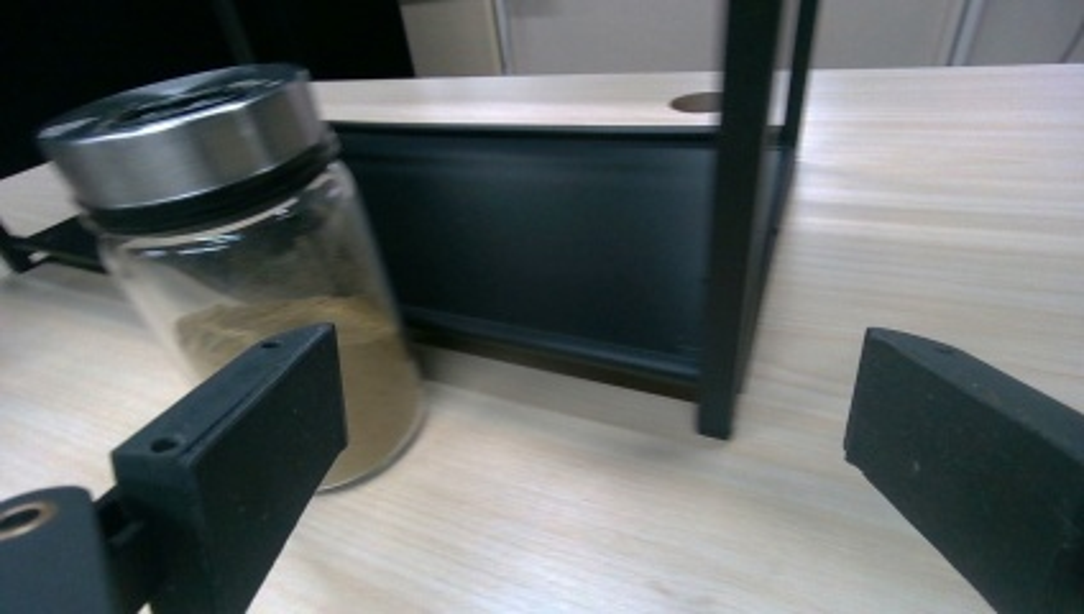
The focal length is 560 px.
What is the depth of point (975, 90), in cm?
20.6
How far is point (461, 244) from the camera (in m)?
0.139
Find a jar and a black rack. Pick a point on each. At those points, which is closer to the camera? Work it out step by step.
Jar: pixel (200, 170), depth ~ 6.3 cm
Black rack: pixel (645, 236), depth ~ 13.5 cm
Compare the depths: 6.3 < 13.5
Closer to the camera: jar
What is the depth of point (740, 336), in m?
0.072
